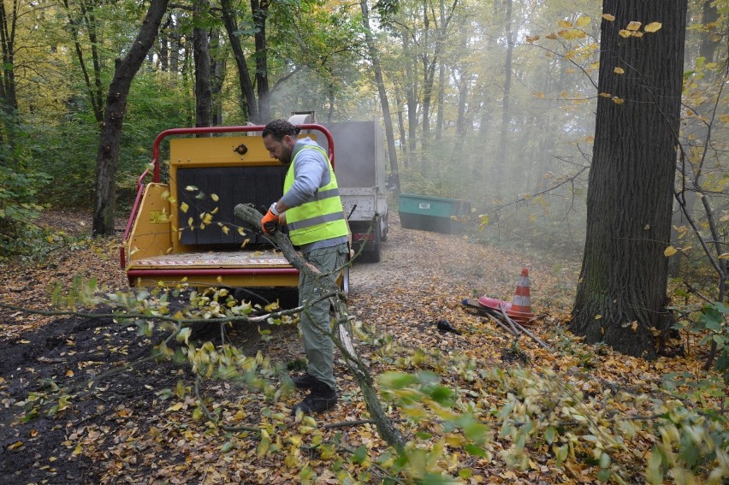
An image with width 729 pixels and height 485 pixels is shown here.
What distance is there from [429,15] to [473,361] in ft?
107

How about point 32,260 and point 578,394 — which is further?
point 32,260

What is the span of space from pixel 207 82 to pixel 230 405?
1184 centimetres

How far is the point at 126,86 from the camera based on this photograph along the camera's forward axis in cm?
998

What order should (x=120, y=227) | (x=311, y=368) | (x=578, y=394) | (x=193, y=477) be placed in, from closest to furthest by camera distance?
(x=578, y=394)
(x=193, y=477)
(x=311, y=368)
(x=120, y=227)

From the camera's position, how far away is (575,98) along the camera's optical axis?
228 inches

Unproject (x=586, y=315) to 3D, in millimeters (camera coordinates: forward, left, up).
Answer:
(5340, -2460, -806)

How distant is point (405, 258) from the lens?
38.0 ft

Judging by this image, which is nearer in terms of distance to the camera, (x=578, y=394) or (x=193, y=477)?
(x=578, y=394)

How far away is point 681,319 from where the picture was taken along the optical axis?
16.8 ft

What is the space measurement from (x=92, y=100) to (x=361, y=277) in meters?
15.0

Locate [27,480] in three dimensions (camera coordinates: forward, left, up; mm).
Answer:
(2998, 2095, -1480)

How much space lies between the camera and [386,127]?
85.9ft

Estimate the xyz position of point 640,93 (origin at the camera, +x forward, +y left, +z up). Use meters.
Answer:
(4.93, -2.82, 1.52)

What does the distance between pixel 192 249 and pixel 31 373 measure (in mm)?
2382

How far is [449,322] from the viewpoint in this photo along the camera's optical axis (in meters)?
5.95

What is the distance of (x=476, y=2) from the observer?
1182 inches

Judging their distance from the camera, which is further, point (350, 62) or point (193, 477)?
point (350, 62)

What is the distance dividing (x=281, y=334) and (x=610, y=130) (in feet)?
14.0

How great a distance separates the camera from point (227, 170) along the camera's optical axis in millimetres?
6219

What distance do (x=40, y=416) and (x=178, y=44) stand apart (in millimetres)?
22685

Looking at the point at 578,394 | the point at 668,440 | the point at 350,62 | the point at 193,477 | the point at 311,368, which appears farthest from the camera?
the point at 350,62

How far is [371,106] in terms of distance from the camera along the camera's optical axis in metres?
38.0
